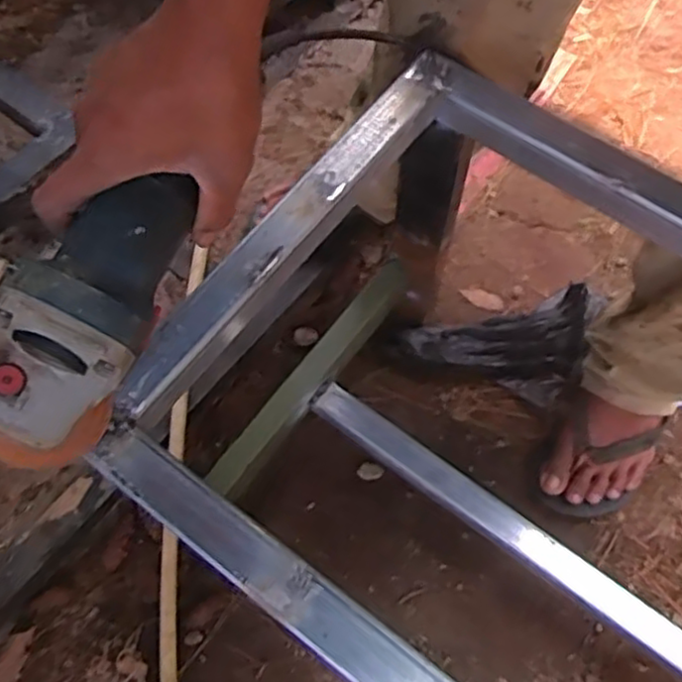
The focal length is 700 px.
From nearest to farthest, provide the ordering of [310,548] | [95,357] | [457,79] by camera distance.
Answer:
[95,357] < [457,79] < [310,548]

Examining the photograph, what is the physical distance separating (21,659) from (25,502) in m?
0.161

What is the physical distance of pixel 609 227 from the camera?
94.8 centimetres

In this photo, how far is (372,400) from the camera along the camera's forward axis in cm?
84.8

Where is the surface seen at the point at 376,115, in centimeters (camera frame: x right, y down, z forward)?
(2.6, -17.0, 52.4)

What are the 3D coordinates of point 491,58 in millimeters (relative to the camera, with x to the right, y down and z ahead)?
(135, -253, 625)

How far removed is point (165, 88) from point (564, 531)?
2.123ft

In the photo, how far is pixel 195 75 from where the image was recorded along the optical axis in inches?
13.64

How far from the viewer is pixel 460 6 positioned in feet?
1.819

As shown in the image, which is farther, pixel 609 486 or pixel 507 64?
pixel 609 486

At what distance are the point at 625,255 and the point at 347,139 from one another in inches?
22.34

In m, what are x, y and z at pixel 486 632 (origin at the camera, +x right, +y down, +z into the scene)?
(0.156, 0.314, 0.748)

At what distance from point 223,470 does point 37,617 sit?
272 mm

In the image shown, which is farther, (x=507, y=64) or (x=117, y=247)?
(x=507, y=64)

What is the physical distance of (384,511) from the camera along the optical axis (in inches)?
31.26

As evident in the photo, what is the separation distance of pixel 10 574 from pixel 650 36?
113.8 centimetres

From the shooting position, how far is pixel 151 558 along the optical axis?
2.574 feet

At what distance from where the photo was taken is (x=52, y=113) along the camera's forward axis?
2.690 ft

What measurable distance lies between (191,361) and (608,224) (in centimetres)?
69.7

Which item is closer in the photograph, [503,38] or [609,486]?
[503,38]

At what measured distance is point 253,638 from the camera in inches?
29.45

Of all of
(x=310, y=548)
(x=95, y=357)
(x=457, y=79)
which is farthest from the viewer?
(x=310, y=548)

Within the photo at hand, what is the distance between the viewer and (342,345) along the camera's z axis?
754mm
